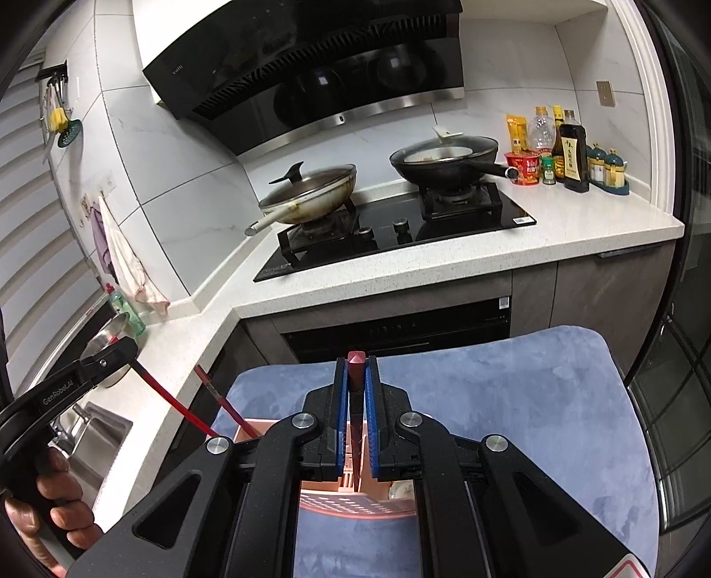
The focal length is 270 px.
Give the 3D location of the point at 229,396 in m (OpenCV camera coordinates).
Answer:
(-0.257, 0.197, 0.486)

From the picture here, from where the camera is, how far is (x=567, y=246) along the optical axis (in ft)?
1.488

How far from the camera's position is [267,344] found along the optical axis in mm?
757

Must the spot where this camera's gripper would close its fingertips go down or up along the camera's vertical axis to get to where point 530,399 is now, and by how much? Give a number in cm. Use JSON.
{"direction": "down", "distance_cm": 9.9}

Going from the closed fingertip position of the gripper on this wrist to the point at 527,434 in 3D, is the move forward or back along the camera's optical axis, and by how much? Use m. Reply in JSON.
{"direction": "forward", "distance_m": 0.137}

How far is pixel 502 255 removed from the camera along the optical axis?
1.634 feet

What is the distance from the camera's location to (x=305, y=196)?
0.686 meters

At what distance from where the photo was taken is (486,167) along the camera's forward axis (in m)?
0.469

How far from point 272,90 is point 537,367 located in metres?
1.013

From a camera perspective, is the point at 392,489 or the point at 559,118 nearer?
the point at 392,489

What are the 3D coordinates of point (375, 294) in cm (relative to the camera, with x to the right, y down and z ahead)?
(3.9, -0.9, 60.5)

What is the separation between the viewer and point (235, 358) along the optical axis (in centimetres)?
65.6

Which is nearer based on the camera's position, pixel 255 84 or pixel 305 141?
pixel 255 84

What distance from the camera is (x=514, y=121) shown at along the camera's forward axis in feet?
2.412

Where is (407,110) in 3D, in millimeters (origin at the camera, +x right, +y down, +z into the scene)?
(184, -684, 823)

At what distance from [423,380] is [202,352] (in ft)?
1.538

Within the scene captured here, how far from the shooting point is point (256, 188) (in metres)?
1.073

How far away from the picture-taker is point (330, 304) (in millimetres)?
637

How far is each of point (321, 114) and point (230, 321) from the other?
739 millimetres

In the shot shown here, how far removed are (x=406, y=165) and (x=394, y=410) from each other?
70.8 cm

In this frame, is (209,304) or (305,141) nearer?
(209,304)

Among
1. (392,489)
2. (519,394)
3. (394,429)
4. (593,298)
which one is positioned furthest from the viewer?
(593,298)

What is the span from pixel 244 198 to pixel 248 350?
64.7 cm

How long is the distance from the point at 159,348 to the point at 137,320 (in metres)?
0.267

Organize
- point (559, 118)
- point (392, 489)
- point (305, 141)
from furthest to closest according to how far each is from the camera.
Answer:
point (305, 141), point (559, 118), point (392, 489)

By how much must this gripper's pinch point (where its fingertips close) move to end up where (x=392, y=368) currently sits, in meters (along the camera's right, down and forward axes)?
(0.056, 0.076, 0.304)

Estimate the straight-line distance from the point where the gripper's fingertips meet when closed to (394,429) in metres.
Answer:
0.058
